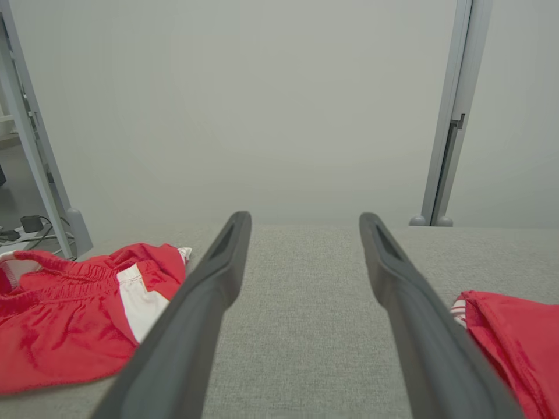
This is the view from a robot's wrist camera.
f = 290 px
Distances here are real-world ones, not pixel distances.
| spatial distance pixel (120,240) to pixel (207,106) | 0.371 metres |
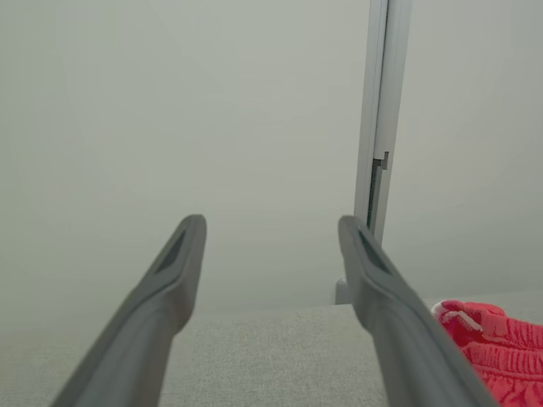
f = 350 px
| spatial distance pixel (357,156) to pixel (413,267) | 0.280 metres |
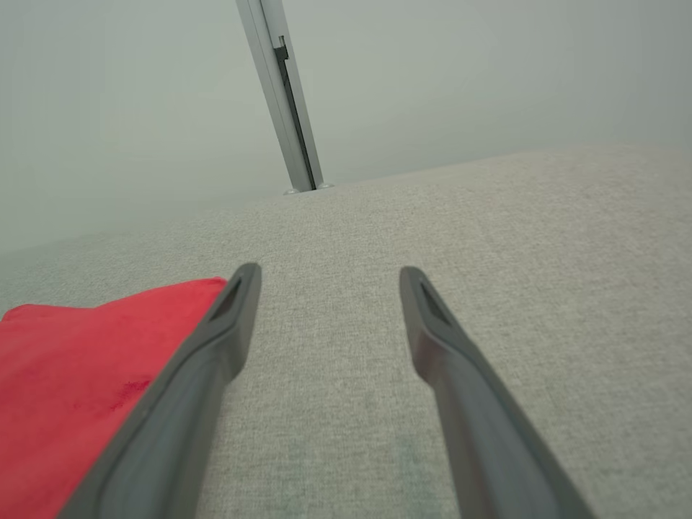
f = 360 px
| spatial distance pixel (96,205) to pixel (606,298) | 0.871 metres |
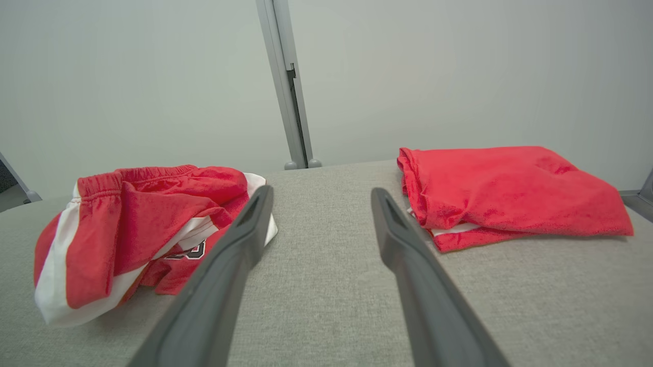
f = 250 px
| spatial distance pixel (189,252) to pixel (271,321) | 0.101 metres |
